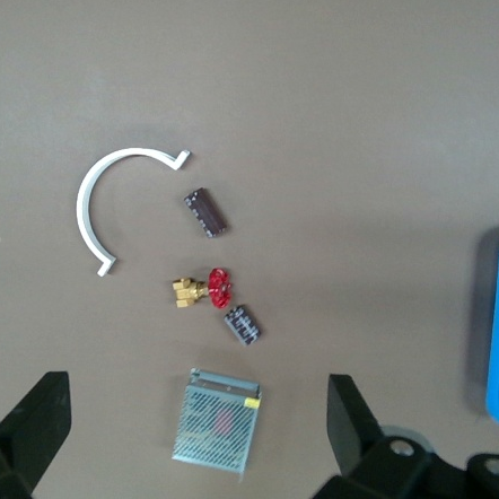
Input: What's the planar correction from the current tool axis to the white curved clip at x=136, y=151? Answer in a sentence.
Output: It's 10.5 cm to the left and 13.0 cm up in the gripper's frame.
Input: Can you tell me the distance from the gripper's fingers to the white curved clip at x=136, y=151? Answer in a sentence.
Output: The gap from the gripper tips to the white curved clip at x=136, y=151 is around 43.8 cm.
